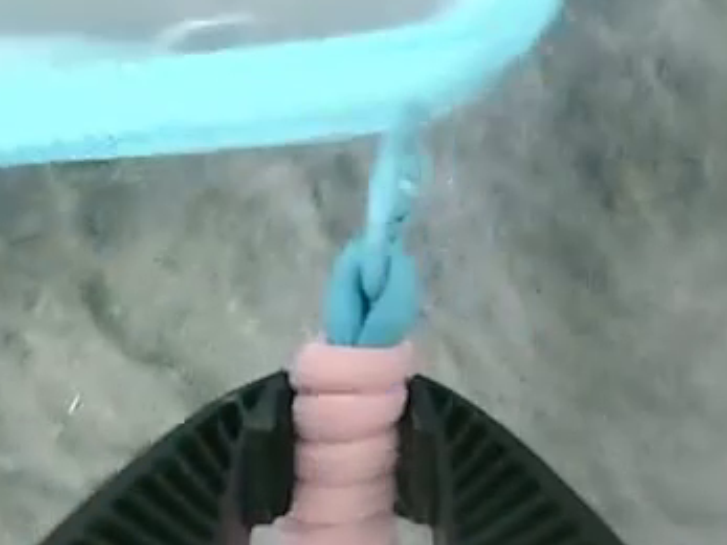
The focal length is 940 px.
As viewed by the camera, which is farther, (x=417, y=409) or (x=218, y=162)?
(x=218, y=162)

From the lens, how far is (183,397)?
0.636ft

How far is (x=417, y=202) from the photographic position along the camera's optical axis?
0.592ft

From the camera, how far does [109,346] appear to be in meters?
0.19

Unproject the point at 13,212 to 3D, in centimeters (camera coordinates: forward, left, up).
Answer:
(18.5, 6.7, 1.2)

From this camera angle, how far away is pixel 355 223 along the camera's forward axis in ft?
0.60

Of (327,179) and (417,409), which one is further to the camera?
(327,179)

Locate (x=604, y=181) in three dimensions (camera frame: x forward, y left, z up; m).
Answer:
(0.178, -0.046, 0.017)

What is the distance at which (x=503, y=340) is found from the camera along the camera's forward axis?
18.7 centimetres

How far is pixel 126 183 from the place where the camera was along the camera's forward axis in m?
0.18

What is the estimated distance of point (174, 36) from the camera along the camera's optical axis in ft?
0.57

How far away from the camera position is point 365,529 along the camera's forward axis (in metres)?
0.13

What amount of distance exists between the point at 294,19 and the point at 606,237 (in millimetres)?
72

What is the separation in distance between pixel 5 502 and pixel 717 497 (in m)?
0.15

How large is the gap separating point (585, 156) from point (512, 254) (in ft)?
0.08

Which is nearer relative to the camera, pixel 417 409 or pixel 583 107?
pixel 417 409

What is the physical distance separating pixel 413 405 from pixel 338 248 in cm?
6.3
